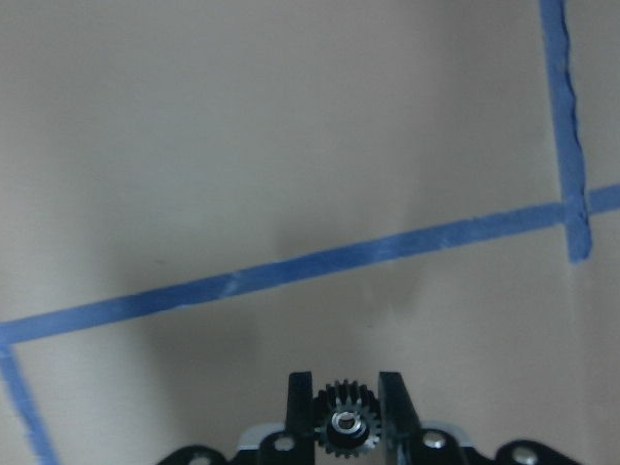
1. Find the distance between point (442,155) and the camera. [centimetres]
I'd estimate 18.2 centimetres.
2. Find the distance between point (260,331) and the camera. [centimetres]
The camera is 19.8 centimetres from point (260,331).
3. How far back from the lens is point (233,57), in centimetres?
17.4 centimetres, roughly.
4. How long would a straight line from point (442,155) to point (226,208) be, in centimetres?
About 8.6 centimetres apart.
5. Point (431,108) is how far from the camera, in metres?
The depth is 0.178 metres.
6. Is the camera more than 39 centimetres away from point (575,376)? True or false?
false
